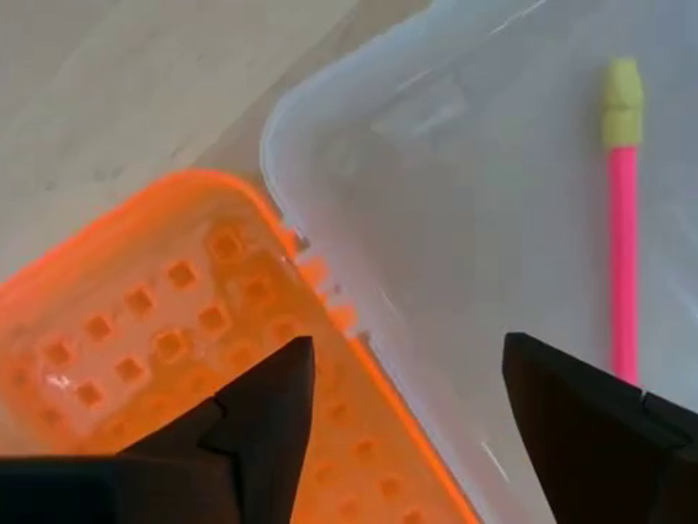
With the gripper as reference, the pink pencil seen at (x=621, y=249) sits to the right.
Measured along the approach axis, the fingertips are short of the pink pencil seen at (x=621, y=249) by 4.8cm.
